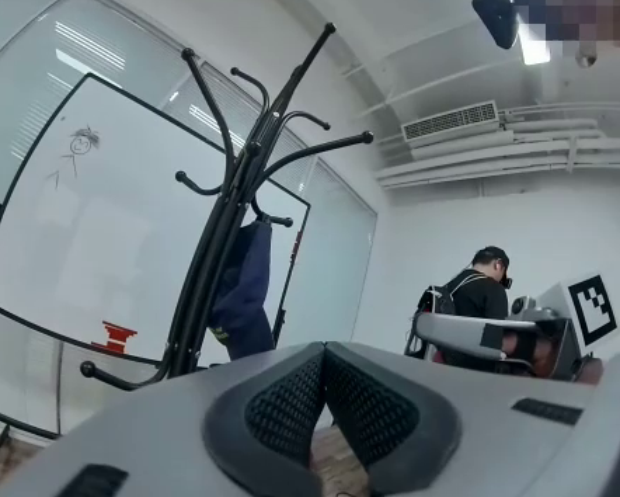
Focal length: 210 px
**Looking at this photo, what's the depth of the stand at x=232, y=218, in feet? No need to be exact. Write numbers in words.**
one foot

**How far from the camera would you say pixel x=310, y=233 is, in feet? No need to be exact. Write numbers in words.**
six feet

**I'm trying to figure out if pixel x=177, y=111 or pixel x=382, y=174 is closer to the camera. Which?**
pixel x=177, y=111

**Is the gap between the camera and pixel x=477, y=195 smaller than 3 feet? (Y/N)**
N

